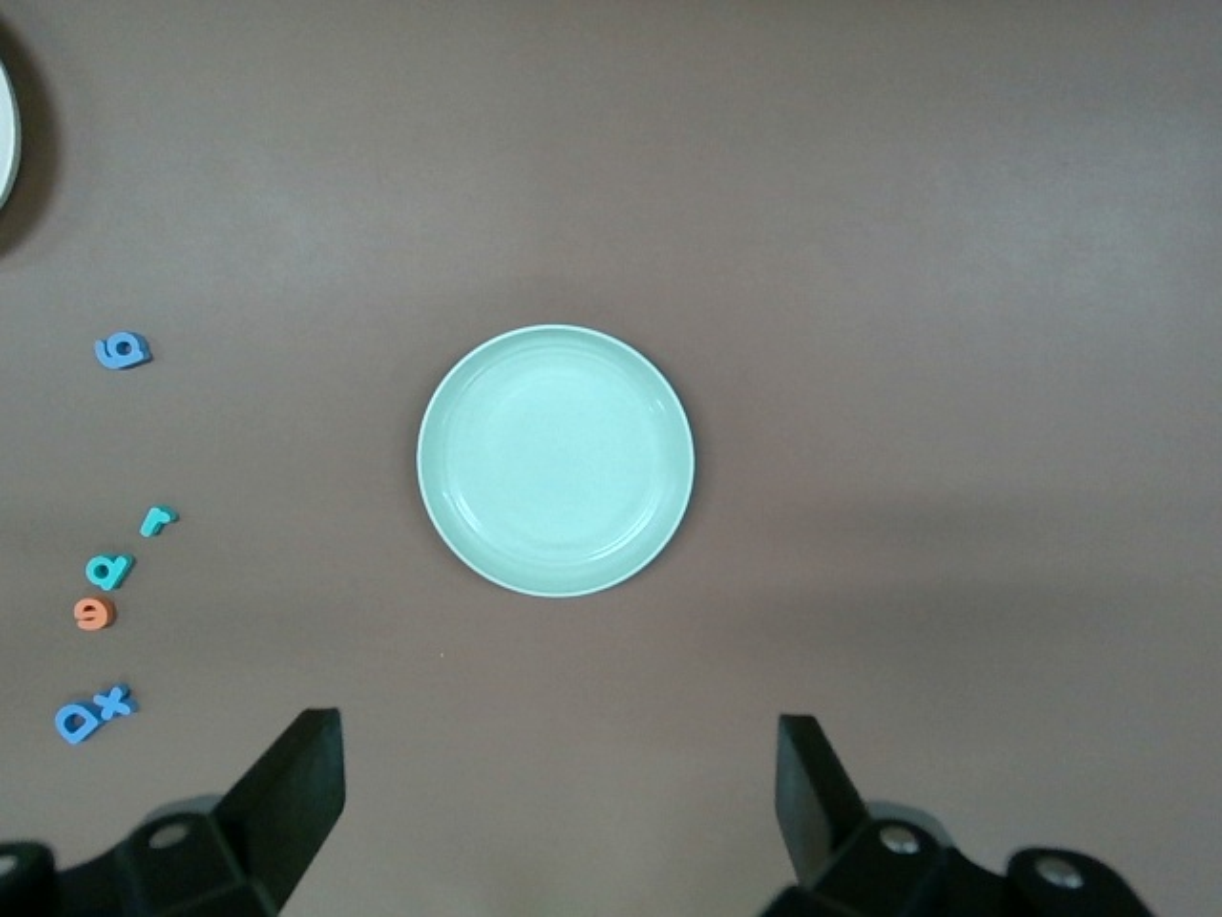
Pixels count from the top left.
Measure the width of the green plate @ [554, 449] from the image.
=> 200 mm
Estimate the distance between the camera and the green plate @ [554, 449].
=> 549 mm
